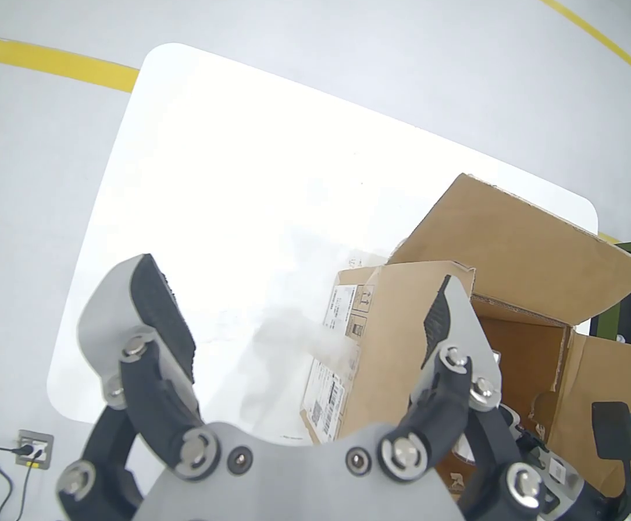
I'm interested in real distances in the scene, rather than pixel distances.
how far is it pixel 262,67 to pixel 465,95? around 979 millimeters
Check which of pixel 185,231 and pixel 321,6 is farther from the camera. pixel 321,6
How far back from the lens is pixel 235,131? around 441 millimeters
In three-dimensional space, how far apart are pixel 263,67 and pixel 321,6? around 423 millimeters
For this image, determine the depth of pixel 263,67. around 1100 millimeters
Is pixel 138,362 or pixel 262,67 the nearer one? pixel 138,362
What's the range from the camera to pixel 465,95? around 1355 millimeters
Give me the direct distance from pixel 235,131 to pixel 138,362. around 442 millimeters
